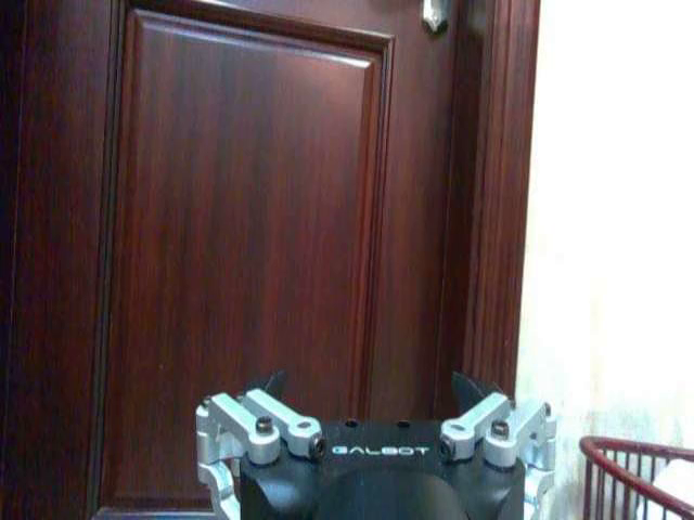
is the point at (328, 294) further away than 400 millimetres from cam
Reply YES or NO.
YES
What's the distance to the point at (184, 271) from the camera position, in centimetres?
Around 55.8 centimetres.
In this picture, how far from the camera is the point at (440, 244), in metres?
Roughly 0.609 metres.
